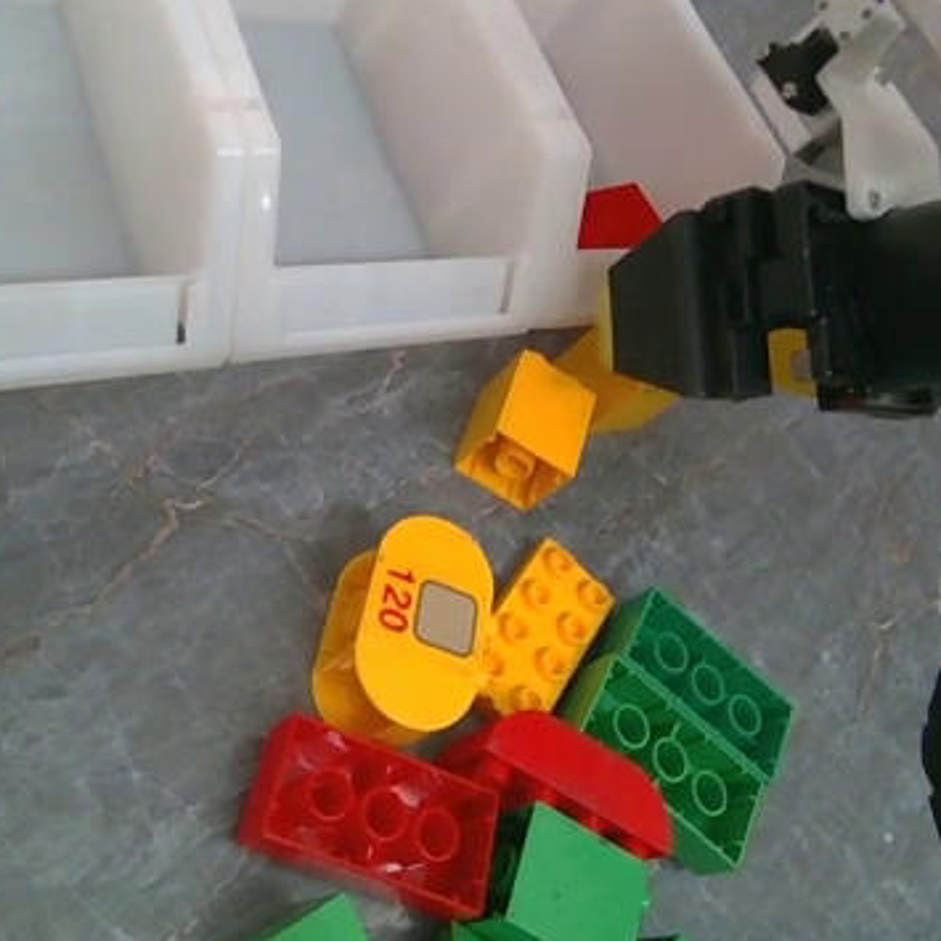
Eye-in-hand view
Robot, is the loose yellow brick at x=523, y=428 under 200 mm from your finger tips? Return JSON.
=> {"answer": false}
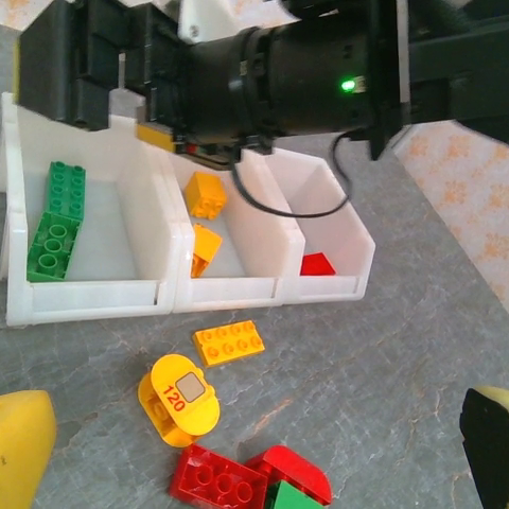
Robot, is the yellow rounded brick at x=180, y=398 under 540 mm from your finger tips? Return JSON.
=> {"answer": true}
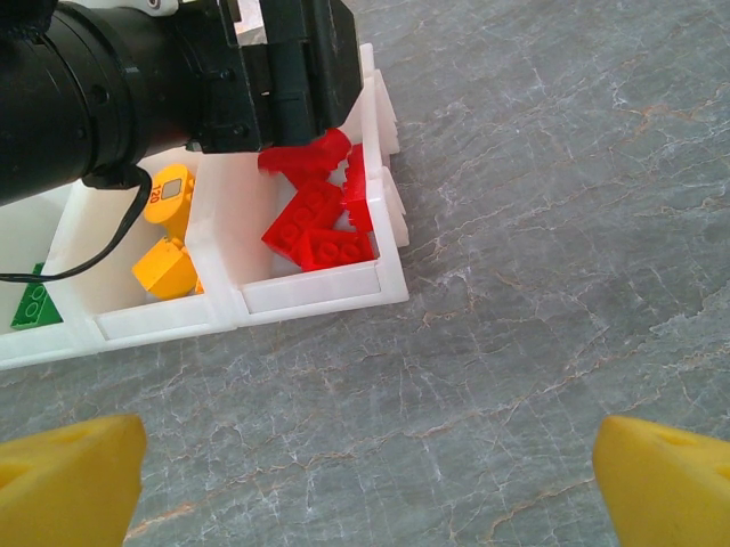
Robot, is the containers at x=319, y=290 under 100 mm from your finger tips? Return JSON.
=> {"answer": false}
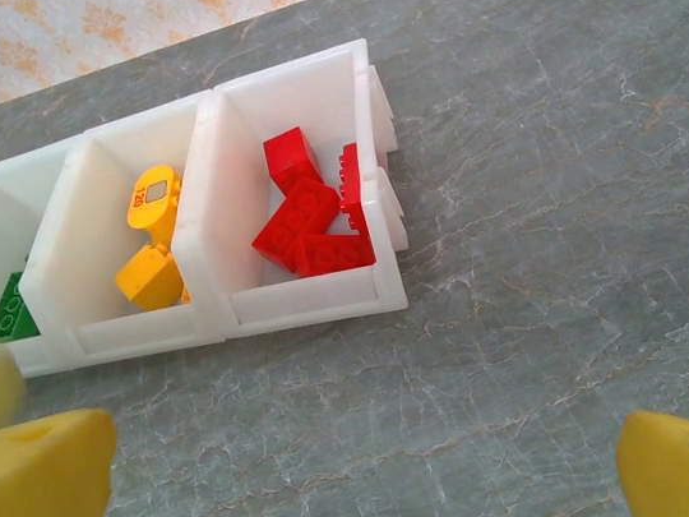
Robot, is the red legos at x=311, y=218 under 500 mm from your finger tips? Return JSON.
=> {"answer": true}
